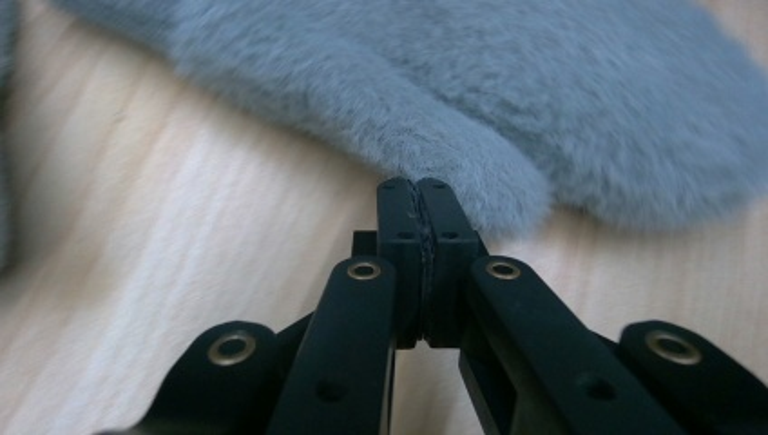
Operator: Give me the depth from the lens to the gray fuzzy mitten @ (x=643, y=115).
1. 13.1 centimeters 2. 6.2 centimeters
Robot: 1
